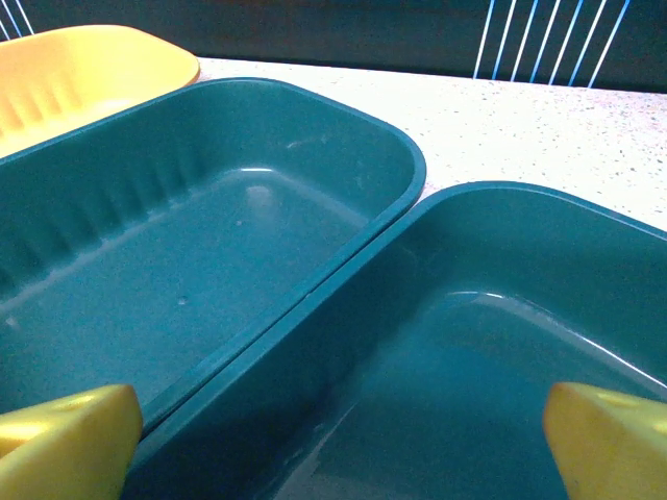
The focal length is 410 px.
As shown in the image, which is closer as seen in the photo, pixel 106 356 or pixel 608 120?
pixel 106 356

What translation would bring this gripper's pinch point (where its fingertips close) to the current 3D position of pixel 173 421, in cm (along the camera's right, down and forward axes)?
(-4.4, 0.9, 1.3)

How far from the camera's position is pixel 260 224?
0.251 metres

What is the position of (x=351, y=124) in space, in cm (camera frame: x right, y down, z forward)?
(0.9, -7.1, 22.4)

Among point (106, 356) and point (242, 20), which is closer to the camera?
point (106, 356)

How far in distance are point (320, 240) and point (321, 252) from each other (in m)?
0.010

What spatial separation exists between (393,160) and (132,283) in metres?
0.154

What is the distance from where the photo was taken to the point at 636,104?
14.44 inches

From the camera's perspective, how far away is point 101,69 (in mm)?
336

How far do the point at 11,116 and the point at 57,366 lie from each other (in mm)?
236

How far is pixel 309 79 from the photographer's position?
15.85 inches

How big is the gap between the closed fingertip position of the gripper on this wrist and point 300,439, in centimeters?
7.9

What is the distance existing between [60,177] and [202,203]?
0.259ft

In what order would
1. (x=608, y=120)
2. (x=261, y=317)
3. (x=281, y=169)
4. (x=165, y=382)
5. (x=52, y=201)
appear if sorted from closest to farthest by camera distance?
1. (x=261, y=317)
2. (x=165, y=382)
3. (x=52, y=201)
4. (x=281, y=169)
5. (x=608, y=120)

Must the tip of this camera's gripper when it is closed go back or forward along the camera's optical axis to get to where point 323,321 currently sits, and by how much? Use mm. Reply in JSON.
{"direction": "forward", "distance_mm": 46}

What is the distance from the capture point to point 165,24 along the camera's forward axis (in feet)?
1.417

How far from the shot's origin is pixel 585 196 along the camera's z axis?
275 mm

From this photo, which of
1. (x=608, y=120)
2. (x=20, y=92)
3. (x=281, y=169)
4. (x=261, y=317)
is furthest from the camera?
(x=608, y=120)

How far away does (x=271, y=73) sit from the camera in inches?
16.24

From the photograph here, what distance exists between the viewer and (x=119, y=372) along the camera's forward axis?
0.184 meters

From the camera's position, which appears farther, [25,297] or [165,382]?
[25,297]

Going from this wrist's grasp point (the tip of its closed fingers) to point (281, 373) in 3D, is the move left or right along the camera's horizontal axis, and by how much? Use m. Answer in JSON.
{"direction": "left", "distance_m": 0.019}

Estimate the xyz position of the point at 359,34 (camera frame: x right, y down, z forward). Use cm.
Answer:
(2.4, -22.0, 40.6)

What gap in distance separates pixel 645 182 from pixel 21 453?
1.174ft

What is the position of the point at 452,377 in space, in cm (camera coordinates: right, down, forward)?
(5.2, 5.5, 18.1)

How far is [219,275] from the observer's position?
22.4 centimetres

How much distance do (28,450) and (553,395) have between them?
3.98 inches
